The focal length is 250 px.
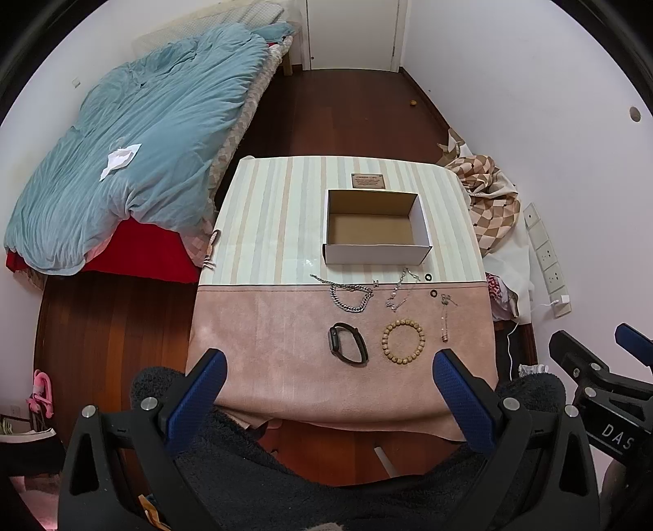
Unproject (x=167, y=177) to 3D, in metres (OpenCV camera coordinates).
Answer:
(-0.342, -0.211, 0.421)

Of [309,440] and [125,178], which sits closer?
[125,178]

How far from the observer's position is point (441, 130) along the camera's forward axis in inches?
53.41

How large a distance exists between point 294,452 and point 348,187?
31.73 inches

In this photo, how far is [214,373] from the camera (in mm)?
95

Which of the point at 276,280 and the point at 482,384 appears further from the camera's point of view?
the point at 276,280

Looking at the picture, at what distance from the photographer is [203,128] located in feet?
1.600

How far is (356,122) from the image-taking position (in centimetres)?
135.5

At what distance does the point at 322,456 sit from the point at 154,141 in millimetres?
1015

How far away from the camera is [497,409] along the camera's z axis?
0.062 metres

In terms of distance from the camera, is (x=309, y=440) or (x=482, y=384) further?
(x=309, y=440)

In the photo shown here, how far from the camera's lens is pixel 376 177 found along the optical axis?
54.9cm

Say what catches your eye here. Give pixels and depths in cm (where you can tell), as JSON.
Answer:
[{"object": "black smartwatch", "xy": [348, 343], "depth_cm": 40.0}, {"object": "wooden bead bracelet", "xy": [403, 342]}, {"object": "empty white cardboard box", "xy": [378, 247], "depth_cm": 40.2}]

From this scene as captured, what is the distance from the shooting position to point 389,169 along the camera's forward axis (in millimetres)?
560

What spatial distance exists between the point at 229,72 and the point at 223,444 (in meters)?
1.087

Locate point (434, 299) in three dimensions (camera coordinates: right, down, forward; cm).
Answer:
(19.4, 4.1, 42.8)

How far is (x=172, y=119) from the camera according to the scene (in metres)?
0.463

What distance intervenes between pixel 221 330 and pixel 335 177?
16.11 inches
